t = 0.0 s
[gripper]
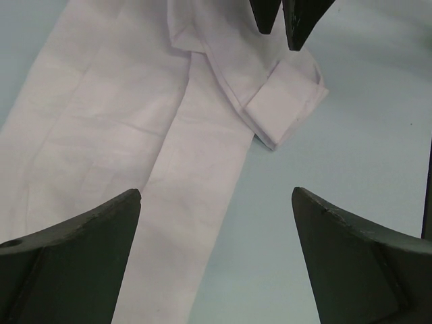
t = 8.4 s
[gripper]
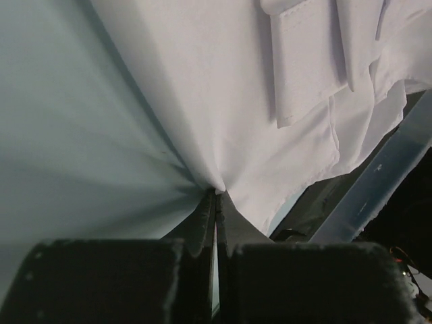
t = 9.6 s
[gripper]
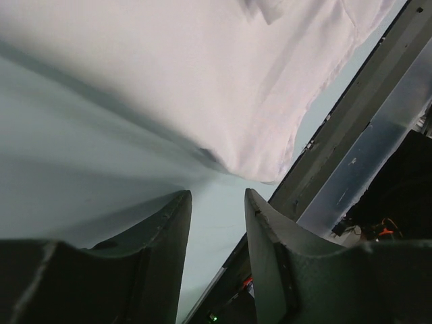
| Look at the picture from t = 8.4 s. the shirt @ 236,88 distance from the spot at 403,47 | 165 mm |
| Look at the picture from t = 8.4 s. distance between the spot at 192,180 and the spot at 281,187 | 86 mm |
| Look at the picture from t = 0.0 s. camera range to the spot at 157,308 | 247 mm |
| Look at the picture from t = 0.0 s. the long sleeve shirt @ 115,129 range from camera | 290 mm |
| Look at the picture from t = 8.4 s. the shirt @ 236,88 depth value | 118 mm |
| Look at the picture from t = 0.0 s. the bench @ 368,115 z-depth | 344 mm |
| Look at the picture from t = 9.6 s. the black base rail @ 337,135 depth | 278 mm |
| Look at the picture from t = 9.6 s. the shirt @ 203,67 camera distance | 109 mm |
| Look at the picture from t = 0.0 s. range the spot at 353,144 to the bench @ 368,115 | 49 mm |
